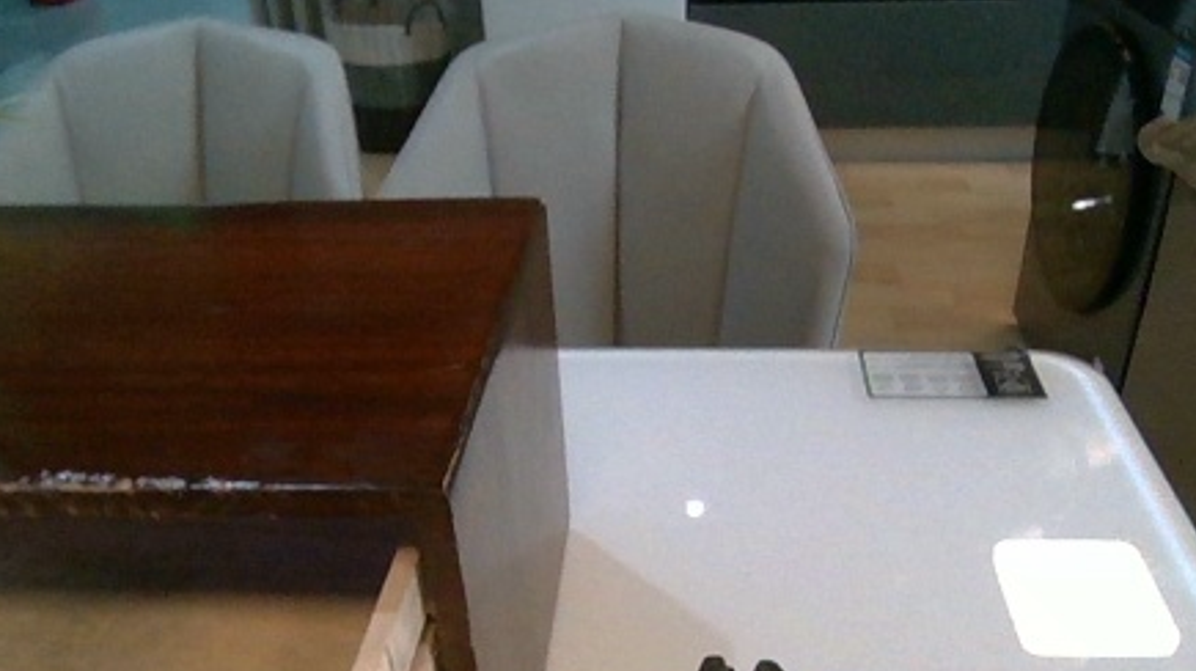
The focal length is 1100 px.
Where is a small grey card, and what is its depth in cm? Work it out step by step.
Location: (900, 375)
Opposite edges: (864, 374), (1035, 374)
Apparent span = 1035 - 864 = 171 px
True span ~ 13.4 cm
Distance from the camera = focal length * true span / apparent span = 1100 * 13.4 / 171 = 86.2 cm
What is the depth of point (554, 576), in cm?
62.3
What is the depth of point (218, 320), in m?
0.464
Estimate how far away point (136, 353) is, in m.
0.442
